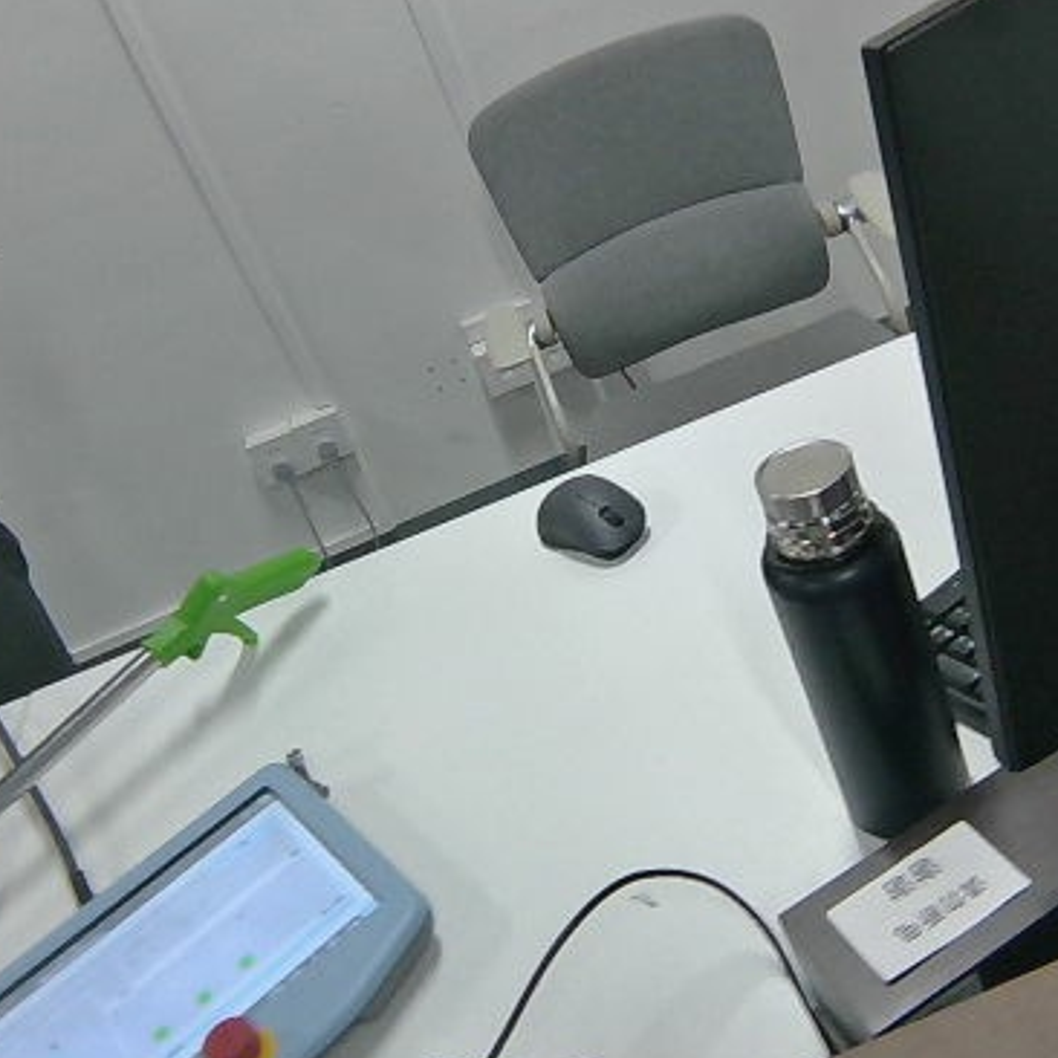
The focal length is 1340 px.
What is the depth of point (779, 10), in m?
2.250
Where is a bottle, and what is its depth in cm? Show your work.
Pixel: (833, 559)
Edges: (794, 656), (917, 615)
Size in pixels = √((917 - 794)² + (656 - 615)²) = 130 px
Actual size ≈ 6.3 cm
Depth = focal length · actual size / size in pixels = 1340 · 6.3 / 130 = 64.9 cm
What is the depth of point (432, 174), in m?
2.234
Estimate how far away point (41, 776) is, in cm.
101.9
